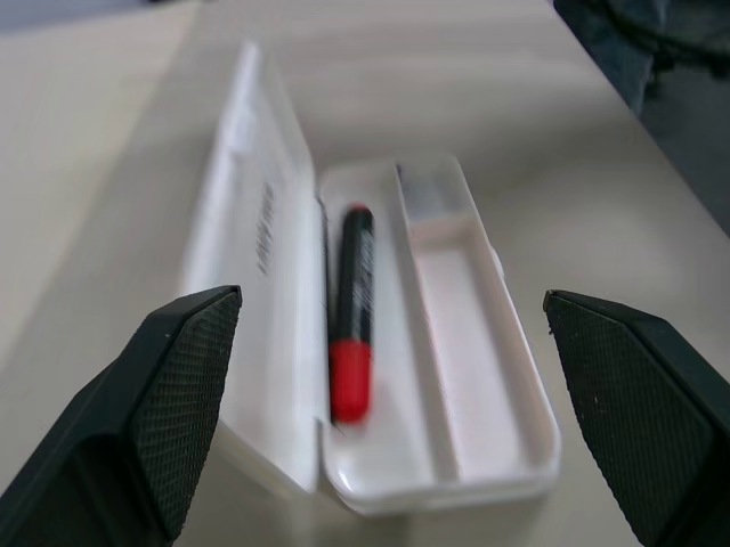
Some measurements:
Let's figure out how wide the red marker is. Give it in cm. Answer in JSON.
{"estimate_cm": 1.5}
How far from the red marker is the pencil case, in cm? Answer in JSON.
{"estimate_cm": 5.0}
